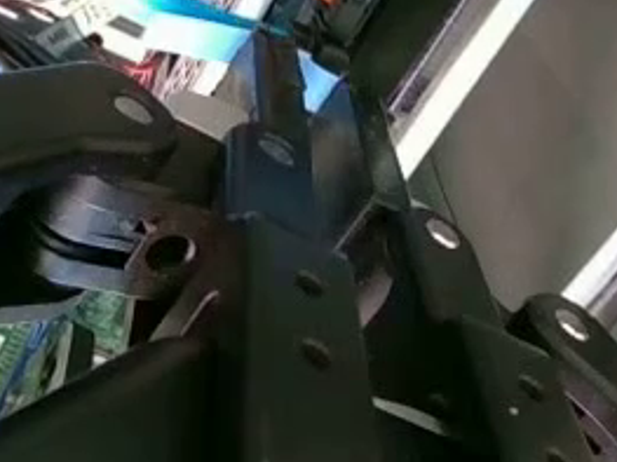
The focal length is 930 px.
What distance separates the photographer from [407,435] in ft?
0.30

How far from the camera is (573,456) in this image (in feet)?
0.29

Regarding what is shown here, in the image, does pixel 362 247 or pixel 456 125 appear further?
pixel 456 125

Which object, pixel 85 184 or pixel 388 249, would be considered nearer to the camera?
pixel 85 184

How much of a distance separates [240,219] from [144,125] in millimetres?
17

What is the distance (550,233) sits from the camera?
231 mm

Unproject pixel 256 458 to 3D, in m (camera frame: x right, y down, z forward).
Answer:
(-0.004, 0.017, 0.070)

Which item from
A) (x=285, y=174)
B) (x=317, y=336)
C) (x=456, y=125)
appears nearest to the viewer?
(x=317, y=336)

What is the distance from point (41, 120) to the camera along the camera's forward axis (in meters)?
0.10

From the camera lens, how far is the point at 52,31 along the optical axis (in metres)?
0.26

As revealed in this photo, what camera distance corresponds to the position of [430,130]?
0.568 ft

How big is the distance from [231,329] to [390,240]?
0.04 meters

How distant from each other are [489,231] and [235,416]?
0.20 metres

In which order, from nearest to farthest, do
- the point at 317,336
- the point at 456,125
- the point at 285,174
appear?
the point at 317,336 < the point at 285,174 < the point at 456,125

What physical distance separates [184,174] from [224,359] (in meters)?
0.04

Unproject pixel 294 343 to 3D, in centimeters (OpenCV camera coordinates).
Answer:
(-0.1, 1.0, 8.4)

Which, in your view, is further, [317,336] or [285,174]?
[285,174]

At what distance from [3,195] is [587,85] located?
18.4 cm

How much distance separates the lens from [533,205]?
0.799 feet

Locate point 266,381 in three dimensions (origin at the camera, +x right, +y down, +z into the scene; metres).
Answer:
(-0.004, 0.012, 0.078)

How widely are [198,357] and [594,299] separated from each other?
0.374 feet

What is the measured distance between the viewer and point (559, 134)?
246 millimetres

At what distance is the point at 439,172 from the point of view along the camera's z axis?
1.009 ft
